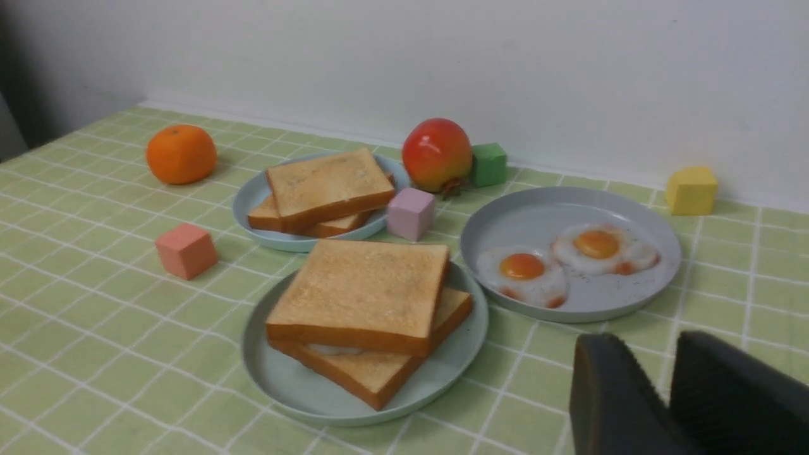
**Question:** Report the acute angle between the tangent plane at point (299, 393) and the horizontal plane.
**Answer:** 5°

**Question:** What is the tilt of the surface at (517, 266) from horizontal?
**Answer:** 3°

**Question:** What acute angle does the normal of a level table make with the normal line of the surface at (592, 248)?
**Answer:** 8°

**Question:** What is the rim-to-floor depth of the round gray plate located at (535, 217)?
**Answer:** 0.015 m

